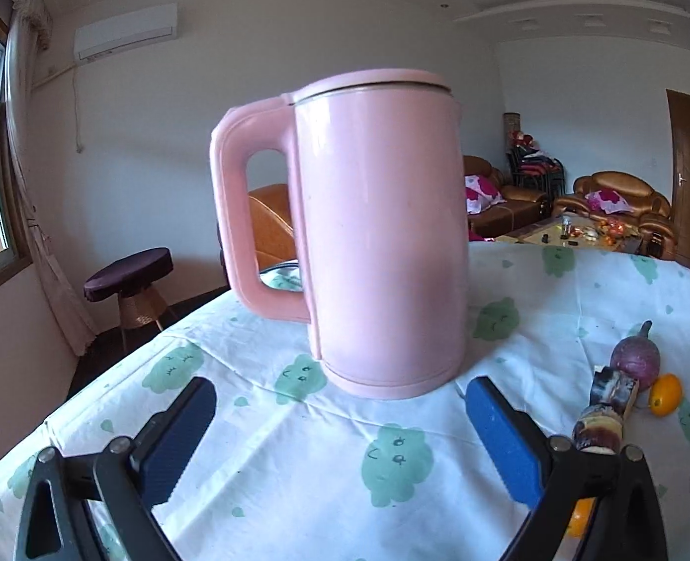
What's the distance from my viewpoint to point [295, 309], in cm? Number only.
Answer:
23.4
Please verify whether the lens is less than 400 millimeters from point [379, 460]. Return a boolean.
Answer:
True
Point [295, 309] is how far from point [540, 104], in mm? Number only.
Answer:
4763
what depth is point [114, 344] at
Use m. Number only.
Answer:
1.534
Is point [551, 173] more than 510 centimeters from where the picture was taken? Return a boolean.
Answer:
False
